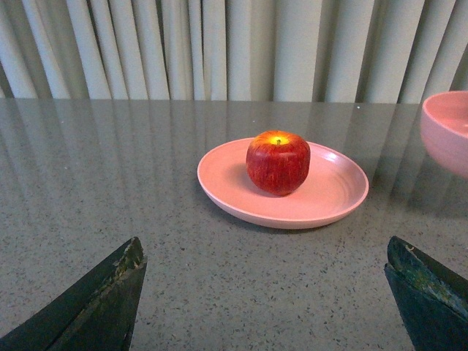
Give the along-axis distance from the fingertip plane to the apple at (278, 153). Use centimeters.
=> 19.5 centimetres
Measure the sideways offset of the bowl at (437, 142) from the jaws. Use centimeters.
=> 18.3 centimetres to the right
How far into the scene is the plate at (335, 186), counting from the camera? Use centimeters.
=> 35.1 centimetres
